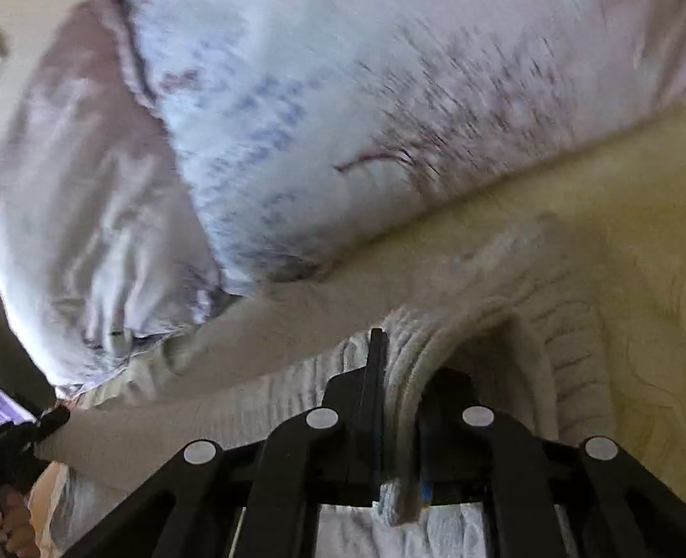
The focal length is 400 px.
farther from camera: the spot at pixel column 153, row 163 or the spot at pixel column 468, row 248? the spot at pixel column 153, row 163
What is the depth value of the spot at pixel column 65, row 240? 13.4 inches
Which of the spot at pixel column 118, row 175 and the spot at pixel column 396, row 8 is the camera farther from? the spot at pixel column 118, row 175
